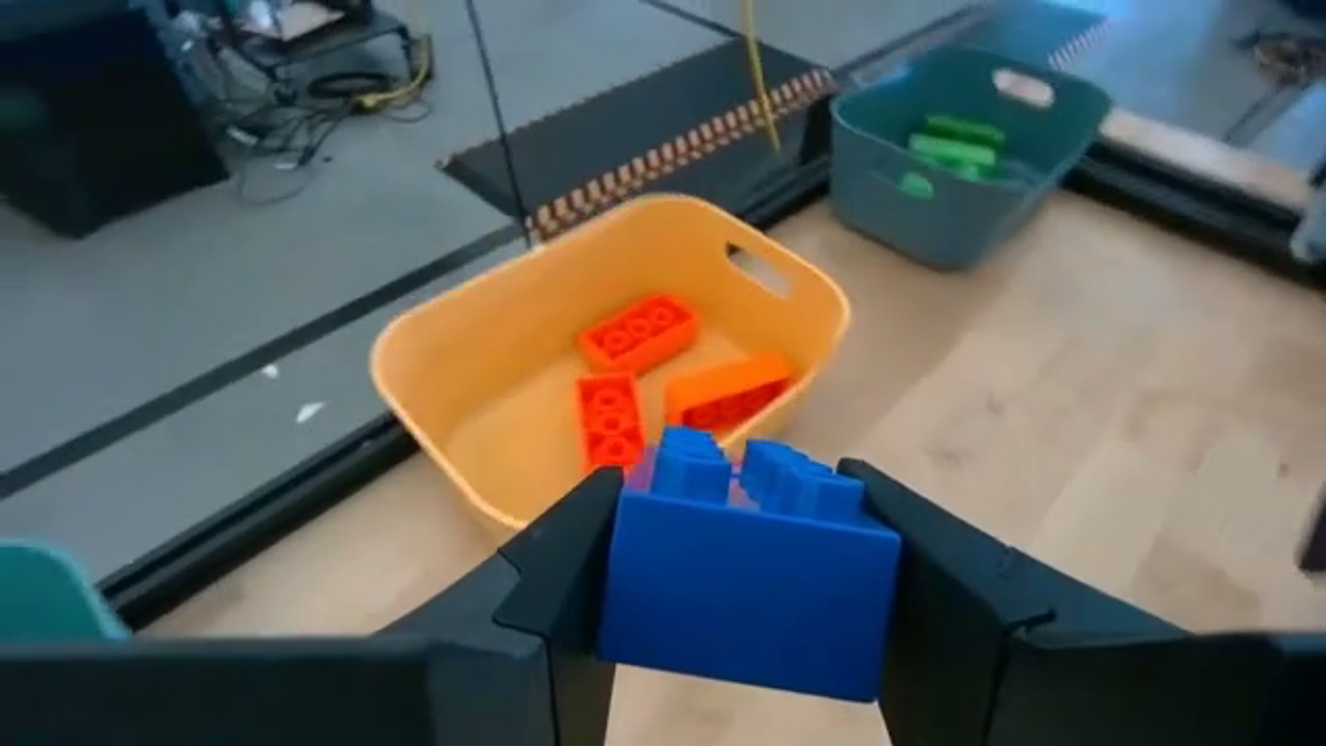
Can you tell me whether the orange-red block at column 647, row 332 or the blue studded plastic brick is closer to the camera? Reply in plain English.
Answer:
That's the blue studded plastic brick.
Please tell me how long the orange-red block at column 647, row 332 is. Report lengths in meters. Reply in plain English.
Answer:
Roughly 0.070 metres.
